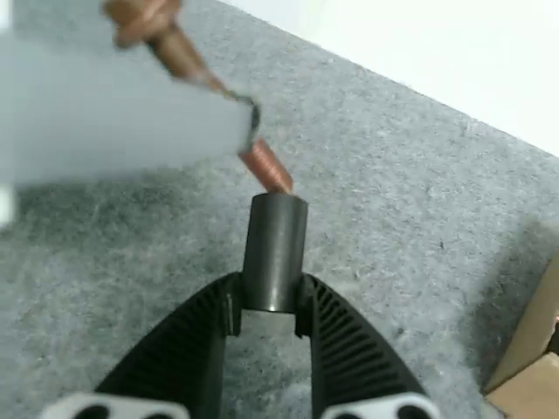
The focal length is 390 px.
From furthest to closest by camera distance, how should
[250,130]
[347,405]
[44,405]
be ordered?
[44,405]
[250,130]
[347,405]

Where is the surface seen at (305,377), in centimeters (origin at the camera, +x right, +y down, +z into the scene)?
(0.7, 8.1, 19.1)

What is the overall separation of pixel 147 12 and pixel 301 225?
0.073 meters

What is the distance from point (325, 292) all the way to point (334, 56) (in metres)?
0.416

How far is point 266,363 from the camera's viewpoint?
19.2 cm

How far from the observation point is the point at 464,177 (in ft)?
1.109

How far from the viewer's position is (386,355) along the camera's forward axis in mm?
89

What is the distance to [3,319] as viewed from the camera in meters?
0.187

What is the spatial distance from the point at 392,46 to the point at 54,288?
0.397 meters

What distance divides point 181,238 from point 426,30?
33.5cm

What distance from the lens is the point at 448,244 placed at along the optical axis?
0.274 m

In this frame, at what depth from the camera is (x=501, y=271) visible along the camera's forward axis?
0.869 ft

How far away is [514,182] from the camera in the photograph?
345mm

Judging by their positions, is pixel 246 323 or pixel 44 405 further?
pixel 246 323

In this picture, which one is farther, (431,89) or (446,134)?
(431,89)

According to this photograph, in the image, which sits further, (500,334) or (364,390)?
(500,334)

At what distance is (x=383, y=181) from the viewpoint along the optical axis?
31.4 cm

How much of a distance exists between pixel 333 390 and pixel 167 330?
42 millimetres

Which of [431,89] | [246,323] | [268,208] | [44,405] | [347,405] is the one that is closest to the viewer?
[347,405]

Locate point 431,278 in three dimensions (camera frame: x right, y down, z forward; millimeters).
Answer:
(89, 44, 249)

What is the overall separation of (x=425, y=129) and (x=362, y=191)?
0.434ft

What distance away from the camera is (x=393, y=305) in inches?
9.01

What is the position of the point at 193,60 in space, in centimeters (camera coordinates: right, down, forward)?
(-2.4, -3.7, 9.7)
